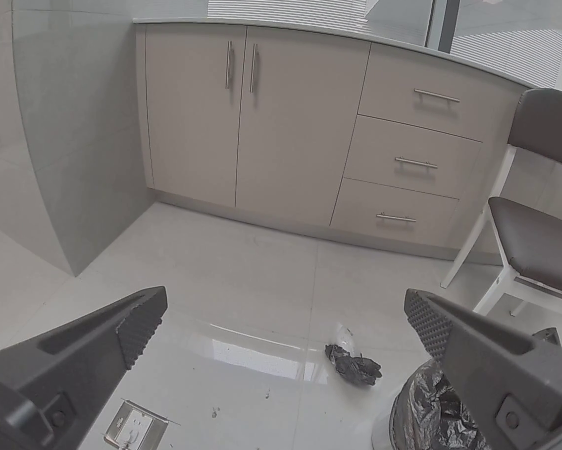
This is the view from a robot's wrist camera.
Operator: I want to know how far point [482, 28] is from the camera. Use centimetres.
Robot: 77.3
Operator: I want to know how far point [498, 29] is from the camera. Use centimetres.
Robot: 75.2
Operator: I want to know how far point [236, 54] is from the camera. Use centimetres.
Robot: 66.4
Operator: I want to know how far point [413, 24] is from the camera. Use centimetres.
Robot: 88.7
Operator: I want to know how far point [507, 273] is from the camera. Use centimetres.
Robot: 44.3
Operator: I want to know how far point [384, 26] is from the camera. Use centimetres.
Robot: 92.2
Operator: Need depth of point [330, 252] from the camera. Use centimetres.
Robot: 105.2
Operator: How far is it from point [236, 54] over to point [384, 26] (centimetres)?
Robot: 80.1
